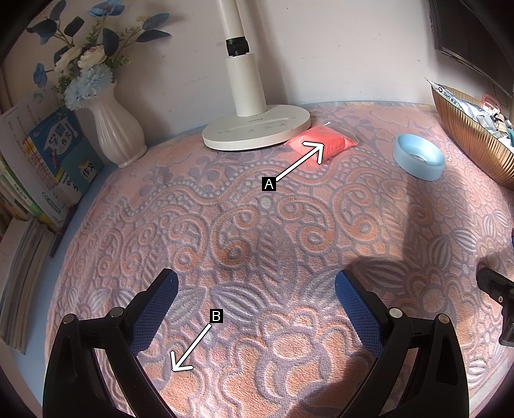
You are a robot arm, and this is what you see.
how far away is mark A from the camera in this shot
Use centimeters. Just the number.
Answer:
17.0
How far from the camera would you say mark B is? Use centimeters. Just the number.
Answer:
9.0
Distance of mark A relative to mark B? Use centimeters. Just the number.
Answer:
21.5
